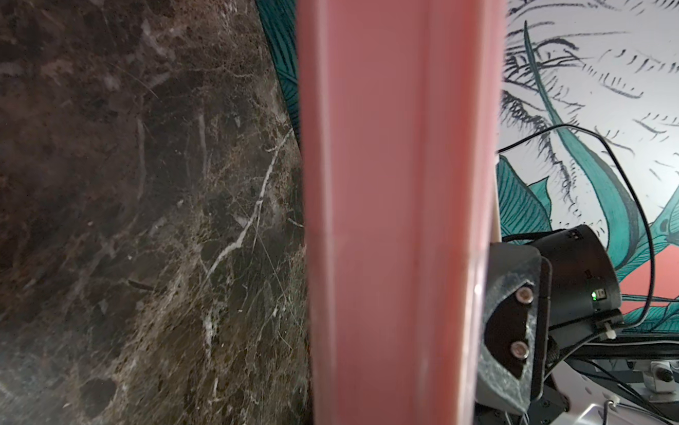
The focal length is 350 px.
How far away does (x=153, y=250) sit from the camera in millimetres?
212

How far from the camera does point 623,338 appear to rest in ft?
2.02

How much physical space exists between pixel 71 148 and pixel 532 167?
0.49 m

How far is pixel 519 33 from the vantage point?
0.37 meters

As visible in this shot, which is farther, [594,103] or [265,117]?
[594,103]

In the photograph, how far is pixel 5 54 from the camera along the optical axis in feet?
0.49

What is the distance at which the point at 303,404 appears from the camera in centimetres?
38.7

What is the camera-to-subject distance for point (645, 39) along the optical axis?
1.128 feet

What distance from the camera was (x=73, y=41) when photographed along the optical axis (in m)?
0.18

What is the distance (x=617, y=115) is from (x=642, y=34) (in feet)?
0.29

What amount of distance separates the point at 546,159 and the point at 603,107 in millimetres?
89

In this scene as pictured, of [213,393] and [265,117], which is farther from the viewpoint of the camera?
[265,117]

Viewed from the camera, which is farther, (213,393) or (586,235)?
(213,393)

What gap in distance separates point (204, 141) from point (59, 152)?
97mm

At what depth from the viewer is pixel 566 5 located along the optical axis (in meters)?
0.35

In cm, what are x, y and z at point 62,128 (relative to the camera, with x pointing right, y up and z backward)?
(-11.9, 3.4, -16.9)

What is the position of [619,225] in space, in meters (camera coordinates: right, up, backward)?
(0.435, -0.019, -0.481)

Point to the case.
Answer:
(393, 234)
